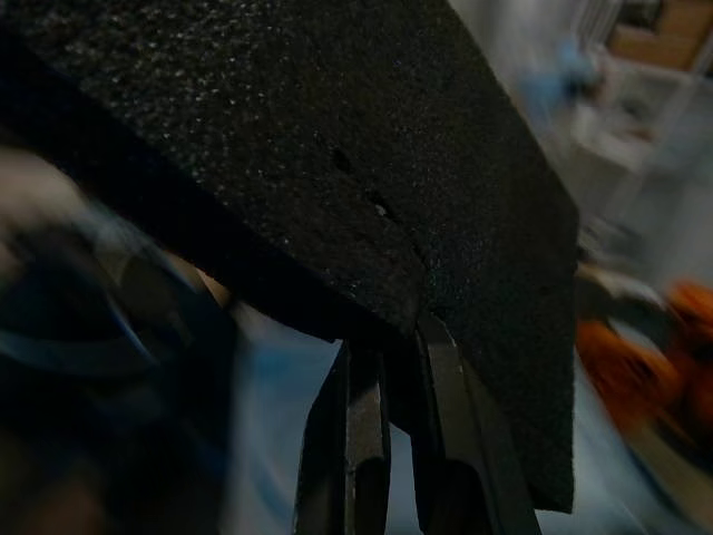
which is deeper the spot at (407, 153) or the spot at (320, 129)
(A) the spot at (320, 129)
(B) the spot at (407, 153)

B

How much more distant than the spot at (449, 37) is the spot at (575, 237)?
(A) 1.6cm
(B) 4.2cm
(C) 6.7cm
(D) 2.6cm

C

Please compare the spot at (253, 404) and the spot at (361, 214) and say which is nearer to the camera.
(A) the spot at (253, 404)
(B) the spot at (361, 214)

B

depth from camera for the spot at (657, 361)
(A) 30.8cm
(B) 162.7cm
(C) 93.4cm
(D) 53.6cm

A

